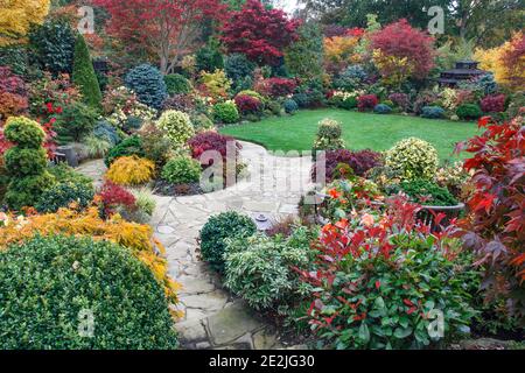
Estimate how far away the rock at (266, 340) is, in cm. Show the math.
Opposite edges: (252, 340), (277, 340)
Real span ≈ 19.6 cm
Apparent span = 277 - 252 = 25 px
Focal length ≈ 450 px
Depth = focal length × real span / apparent span = 450 × 19.6 / 25 = 352.8 cm
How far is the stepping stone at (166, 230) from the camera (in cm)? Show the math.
Opposite edges: (157, 229), (174, 229)
Real span ≈ 22.7 cm
Apparent span = 174 - 157 = 17 px
Depth = focal length × real span / apparent span = 450 × 22.7 / 17 = 600.9 cm
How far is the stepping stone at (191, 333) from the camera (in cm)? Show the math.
Opposite edges: (177, 331), (205, 331)
Real span ≈ 22.8 cm
Apparent span = 205 - 177 = 28 px
Depth = focal length × real span / apparent span = 450 × 22.8 / 28 = 366.4 cm
